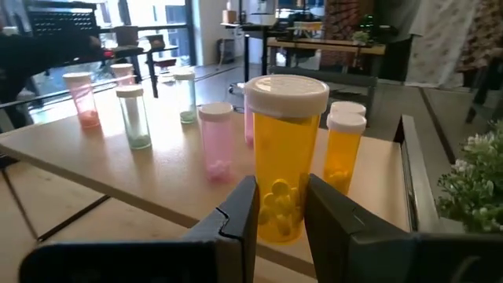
[request] Suppose the image is cut in two down the middle and only the left piece is saved. Is the green potted plant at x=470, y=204 in the saved piece?
[reply] no
[request] With fake shallow focus locked on the nearest part of the scene, which of the white cap at x=284, y=95 or the green potted plant would look softer?
[reply] the green potted plant
[request] Would the camera flash's light be stronger by the time it reached the white cap at x=284, y=95 than at the green potted plant?
[reply] yes
[request] In a per-half count of items, which half's total, left or right, does the green potted plant add to?
[reply] right
[request] A graduated filter darkens the photo progressively toward its bottom edge. Which of the white cap at x=284, y=95 or the green potted plant gets darkened more?
[reply] the green potted plant
